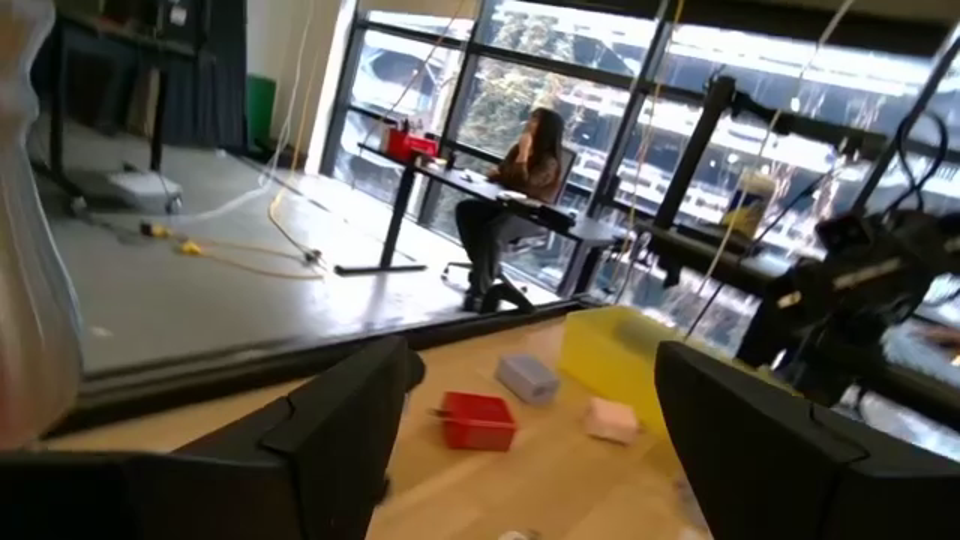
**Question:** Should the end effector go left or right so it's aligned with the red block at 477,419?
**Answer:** Left, that's it.

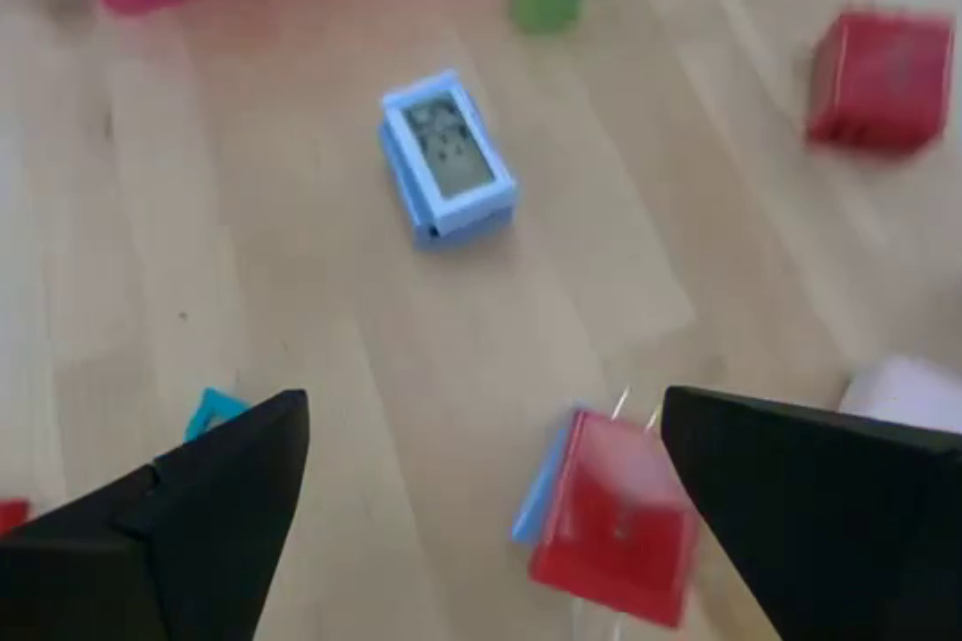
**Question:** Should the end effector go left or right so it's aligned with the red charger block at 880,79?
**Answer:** Right, that's it.

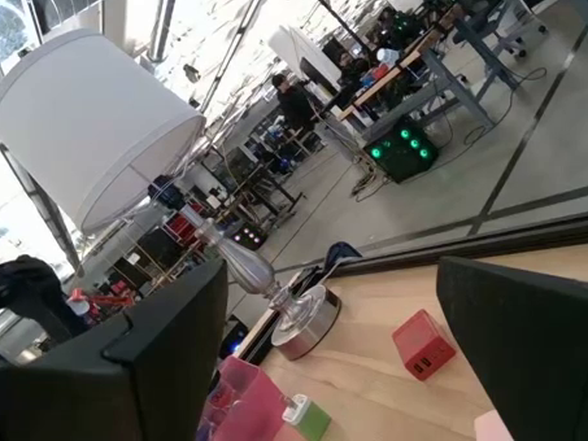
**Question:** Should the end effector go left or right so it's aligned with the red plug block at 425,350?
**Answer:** Right, that's it.

